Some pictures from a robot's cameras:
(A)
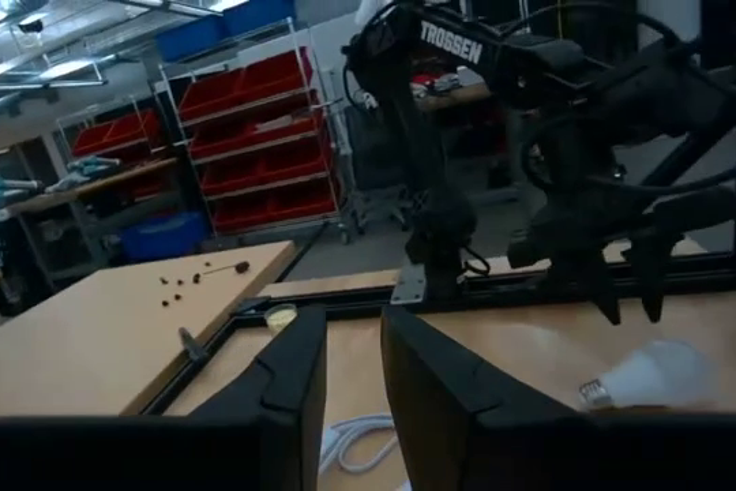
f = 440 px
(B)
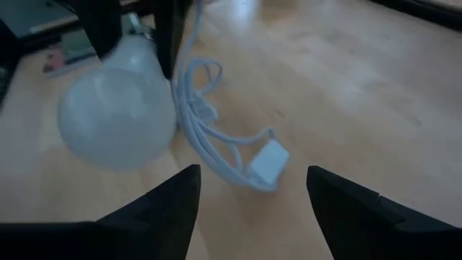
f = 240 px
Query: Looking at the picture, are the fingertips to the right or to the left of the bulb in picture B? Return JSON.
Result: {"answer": "right"}
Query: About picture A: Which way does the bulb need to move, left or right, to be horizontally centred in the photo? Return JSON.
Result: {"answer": "left"}
